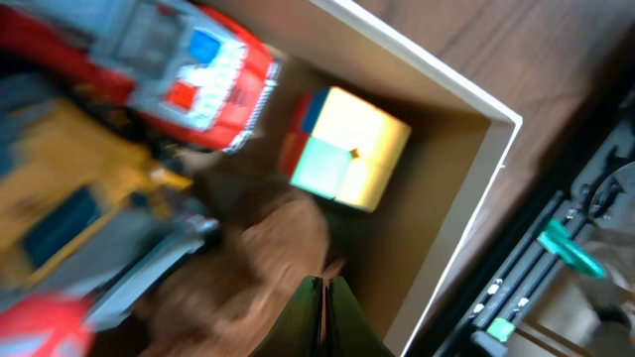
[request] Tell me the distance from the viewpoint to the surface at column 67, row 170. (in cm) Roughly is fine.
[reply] 11 cm
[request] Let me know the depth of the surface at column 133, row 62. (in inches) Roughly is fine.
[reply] 4 in
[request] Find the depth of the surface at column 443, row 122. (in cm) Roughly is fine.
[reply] 18 cm
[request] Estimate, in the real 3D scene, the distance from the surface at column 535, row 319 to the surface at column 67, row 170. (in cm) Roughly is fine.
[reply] 37 cm
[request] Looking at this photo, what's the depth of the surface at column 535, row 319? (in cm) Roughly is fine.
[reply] 29 cm
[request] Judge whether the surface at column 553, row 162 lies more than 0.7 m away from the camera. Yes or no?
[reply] No
